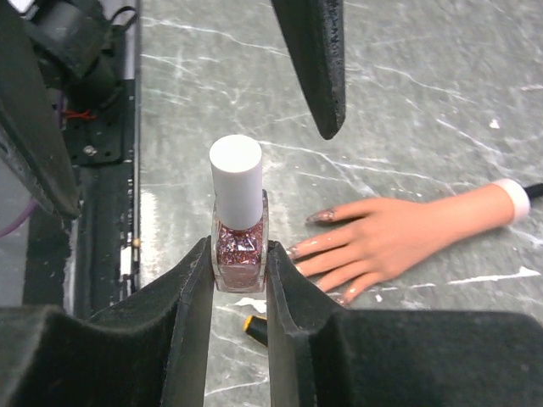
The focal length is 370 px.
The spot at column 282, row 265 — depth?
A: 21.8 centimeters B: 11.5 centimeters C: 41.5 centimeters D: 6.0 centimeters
B: 11.5 centimeters

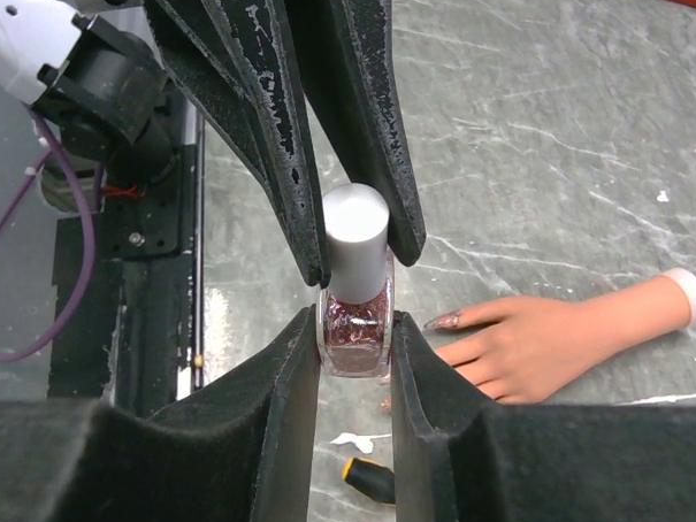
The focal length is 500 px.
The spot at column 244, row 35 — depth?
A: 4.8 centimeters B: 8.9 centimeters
B: 8.9 centimeters

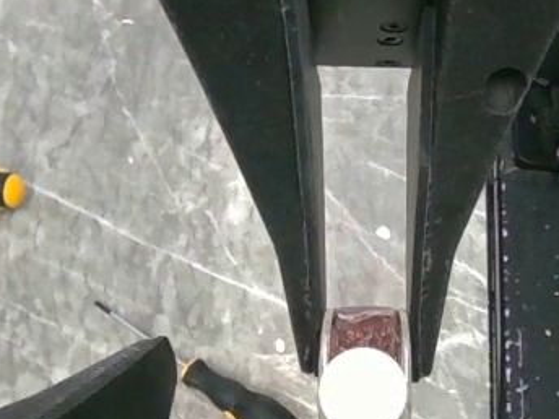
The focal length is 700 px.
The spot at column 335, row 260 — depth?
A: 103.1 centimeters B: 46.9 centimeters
B: 46.9 centimeters

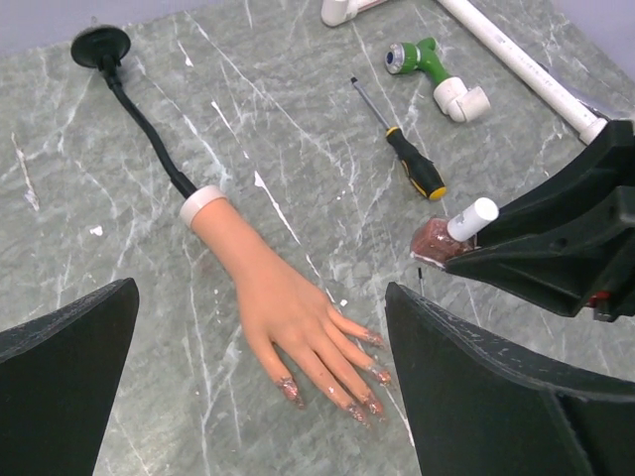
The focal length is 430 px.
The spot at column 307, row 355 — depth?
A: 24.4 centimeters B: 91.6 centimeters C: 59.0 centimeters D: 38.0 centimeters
D: 38.0 centimeters

